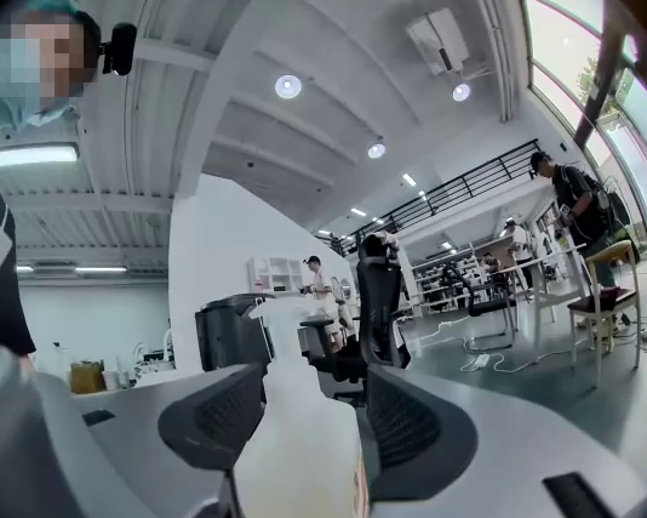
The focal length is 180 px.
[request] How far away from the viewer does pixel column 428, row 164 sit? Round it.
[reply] ~559 centimeters
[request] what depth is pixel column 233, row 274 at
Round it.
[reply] ~268 centimeters
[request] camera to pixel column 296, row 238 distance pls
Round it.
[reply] ~409 centimeters
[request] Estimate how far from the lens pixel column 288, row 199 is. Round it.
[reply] ~752 centimeters
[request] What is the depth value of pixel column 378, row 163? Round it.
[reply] ~634 centimeters
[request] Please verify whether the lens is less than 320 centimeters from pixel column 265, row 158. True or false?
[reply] false
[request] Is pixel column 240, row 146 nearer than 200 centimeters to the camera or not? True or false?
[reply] false
